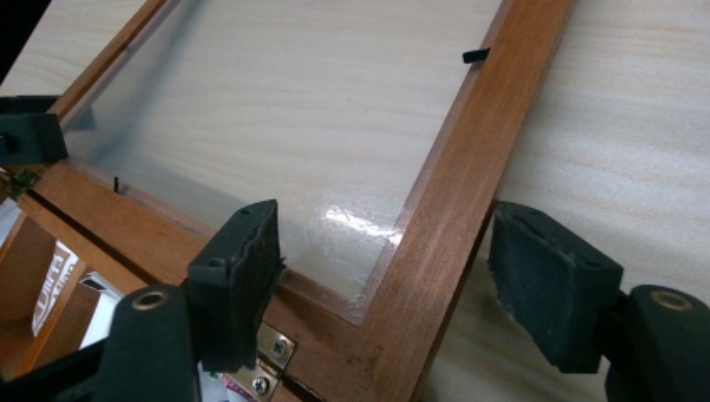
Judging by eye, point column 332, row 226 is 15.5 cm from the camera.
Of the pair point column 290, row 144 and point column 469, row 146, the one farther out is point column 290, row 144.
The distance from the camera to point column 660, row 205 comes out to 10.9 cm.
In camera coordinates, point column 509, row 171 has a depth of 13.1 cm.
Point column 642, row 245 lies at roughly 10.7 cm from the camera.
The 3D distance between point column 469, row 146 and point column 332, row 226 comes to 7.3 cm.
